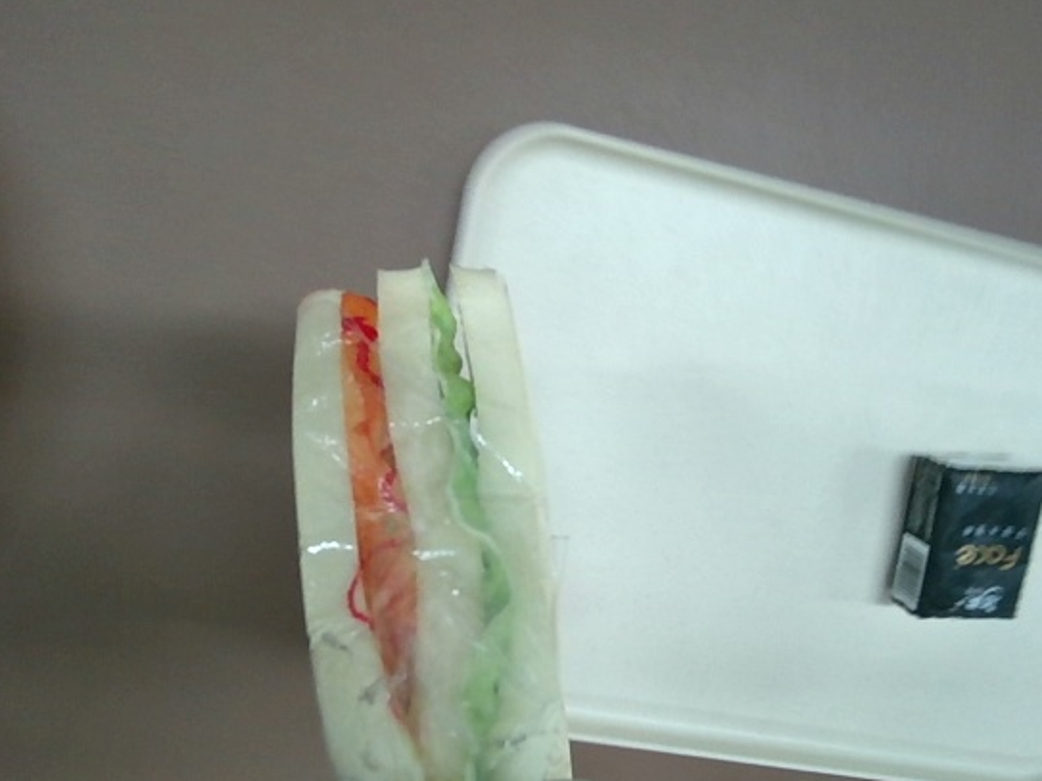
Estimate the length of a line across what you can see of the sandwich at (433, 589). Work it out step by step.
True span ≈ 4.2 cm
Edge pixels: (303, 605), (549, 575)
Span in pixels = √((549 - 303)² + (605 - 575)²) = 248 px
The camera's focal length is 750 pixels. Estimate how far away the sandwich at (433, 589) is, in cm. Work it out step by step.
Distance from the camera = focal length × true span / span in pixels = 750 × 4.2 / 248 = 12.7 cm
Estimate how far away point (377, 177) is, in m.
0.297
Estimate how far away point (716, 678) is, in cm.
35.9
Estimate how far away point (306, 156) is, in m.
0.293
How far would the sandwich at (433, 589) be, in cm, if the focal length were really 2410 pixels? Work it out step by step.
Distance from the camera = focal length × true span / span in pixels = 2410 × 4.2 / 248 = 40.8 cm
